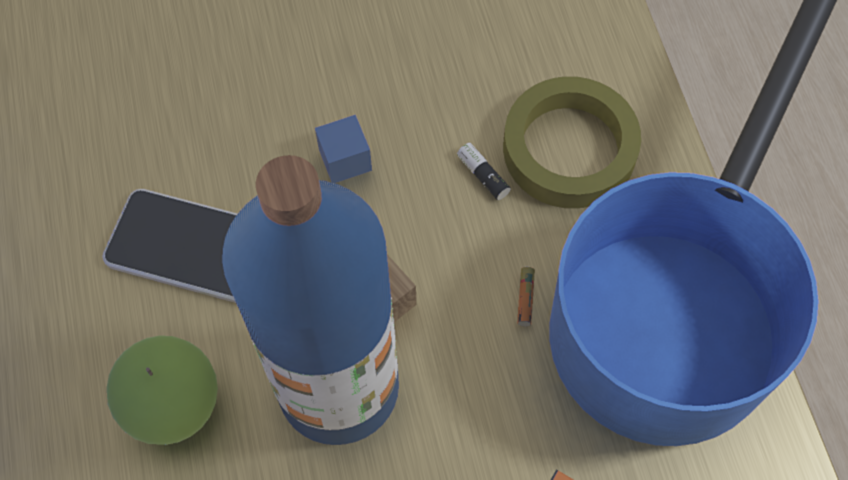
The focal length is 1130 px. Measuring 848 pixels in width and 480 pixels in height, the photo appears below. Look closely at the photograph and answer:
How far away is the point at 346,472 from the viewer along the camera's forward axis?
2.596ft

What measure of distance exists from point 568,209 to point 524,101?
0.303 feet

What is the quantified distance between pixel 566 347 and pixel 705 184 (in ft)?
0.494

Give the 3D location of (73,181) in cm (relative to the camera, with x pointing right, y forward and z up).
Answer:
(-27.6, 89.1, 4.6)

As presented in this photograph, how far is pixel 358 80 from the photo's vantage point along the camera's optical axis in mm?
929

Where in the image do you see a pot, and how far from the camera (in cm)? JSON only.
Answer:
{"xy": [689, 286], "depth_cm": 84.4}

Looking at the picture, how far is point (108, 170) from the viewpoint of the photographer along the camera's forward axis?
0.895 meters

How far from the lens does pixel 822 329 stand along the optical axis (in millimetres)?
1588

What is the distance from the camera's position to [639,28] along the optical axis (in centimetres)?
94.8

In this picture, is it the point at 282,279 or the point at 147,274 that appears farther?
the point at 147,274

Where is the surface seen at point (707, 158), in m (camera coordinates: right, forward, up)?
(0.224, 0.895, 0.064)

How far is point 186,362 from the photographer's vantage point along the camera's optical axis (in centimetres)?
76.1

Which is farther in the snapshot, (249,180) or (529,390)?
(249,180)

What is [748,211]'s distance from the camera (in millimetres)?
787

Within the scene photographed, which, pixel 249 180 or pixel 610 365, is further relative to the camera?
pixel 249 180

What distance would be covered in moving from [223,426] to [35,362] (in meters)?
0.149

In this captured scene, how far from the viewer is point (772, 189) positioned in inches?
66.23

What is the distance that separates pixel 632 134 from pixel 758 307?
16.2 cm
